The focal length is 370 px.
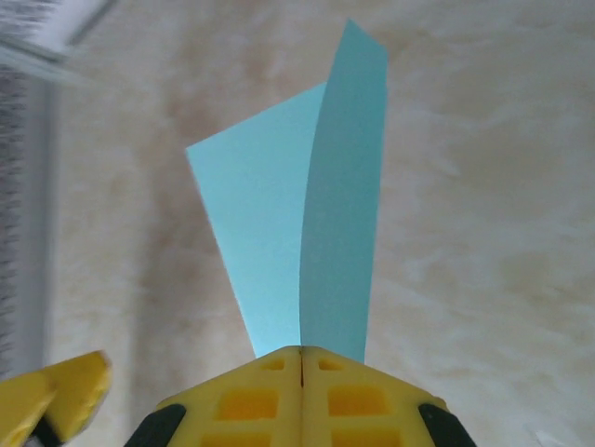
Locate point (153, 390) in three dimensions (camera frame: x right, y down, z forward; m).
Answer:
(-0.155, 0.175, 0.391)

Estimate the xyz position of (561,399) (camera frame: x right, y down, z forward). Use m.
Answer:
(0.129, 0.084, 0.177)

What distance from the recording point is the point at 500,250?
0.198 m

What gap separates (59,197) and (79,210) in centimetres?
8.7

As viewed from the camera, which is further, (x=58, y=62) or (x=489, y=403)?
(x=58, y=62)

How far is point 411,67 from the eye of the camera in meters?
0.237

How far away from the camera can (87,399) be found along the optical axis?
0.850ft

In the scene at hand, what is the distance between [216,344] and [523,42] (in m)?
0.318

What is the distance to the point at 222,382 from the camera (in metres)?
0.072

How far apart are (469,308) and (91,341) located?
0.481 metres

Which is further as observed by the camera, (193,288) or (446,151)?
(193,288)

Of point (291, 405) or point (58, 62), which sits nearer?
point (291, 405)

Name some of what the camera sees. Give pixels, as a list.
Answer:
- folded paper plane (306, 233)

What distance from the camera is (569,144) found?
0.182 metres

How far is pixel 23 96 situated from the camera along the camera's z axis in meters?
0.658

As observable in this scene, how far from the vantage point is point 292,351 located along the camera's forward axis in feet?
0.283

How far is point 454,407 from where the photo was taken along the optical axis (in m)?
0.206
